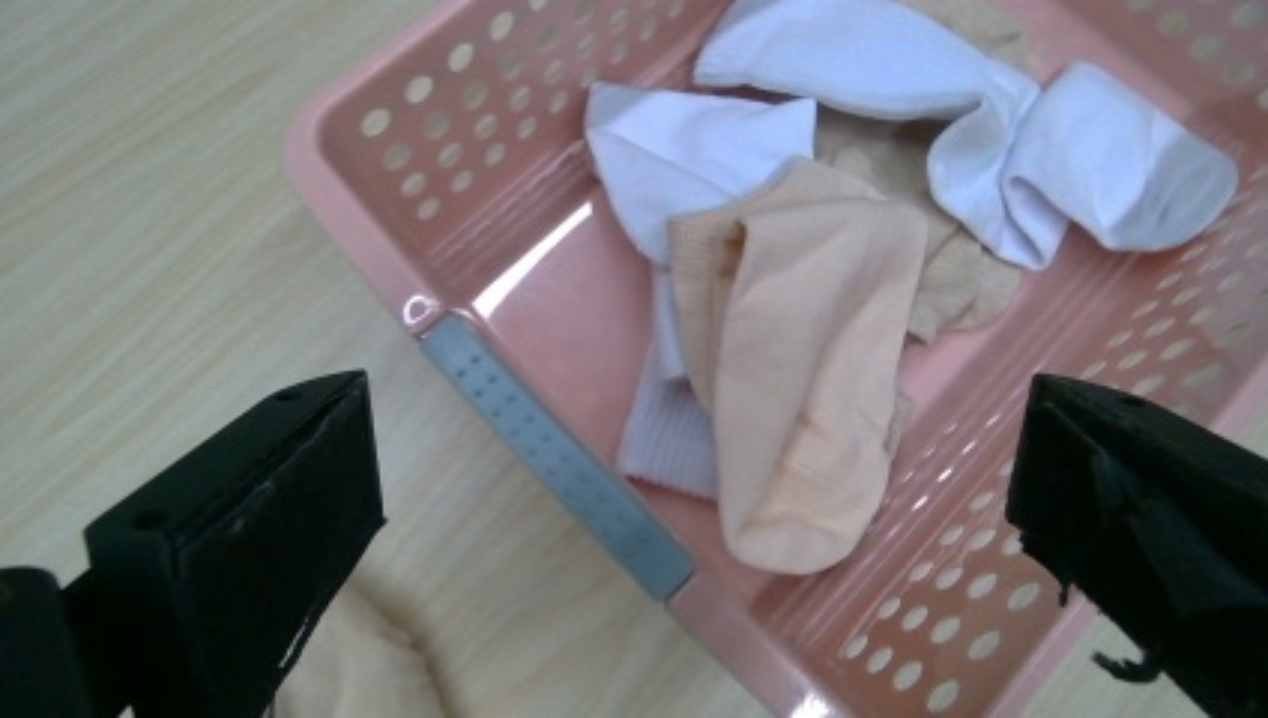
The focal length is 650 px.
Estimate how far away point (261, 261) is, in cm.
23.8
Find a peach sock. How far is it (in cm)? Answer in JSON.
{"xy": [808, 360], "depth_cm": 18.6}
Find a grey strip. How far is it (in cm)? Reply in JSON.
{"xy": [551, 456], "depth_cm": 14.2}
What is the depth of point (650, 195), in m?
0.209
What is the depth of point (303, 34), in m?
0.262
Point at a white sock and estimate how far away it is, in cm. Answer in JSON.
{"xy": [901, 73], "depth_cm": 23.5}
